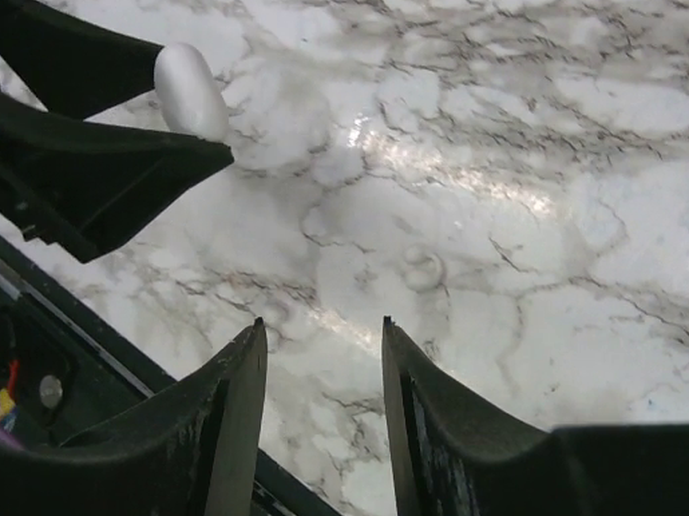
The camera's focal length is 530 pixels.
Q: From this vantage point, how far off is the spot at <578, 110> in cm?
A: 28.4 centimeters from the camera.
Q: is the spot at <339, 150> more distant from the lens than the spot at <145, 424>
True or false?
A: true
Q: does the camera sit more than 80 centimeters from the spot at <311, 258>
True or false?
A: false
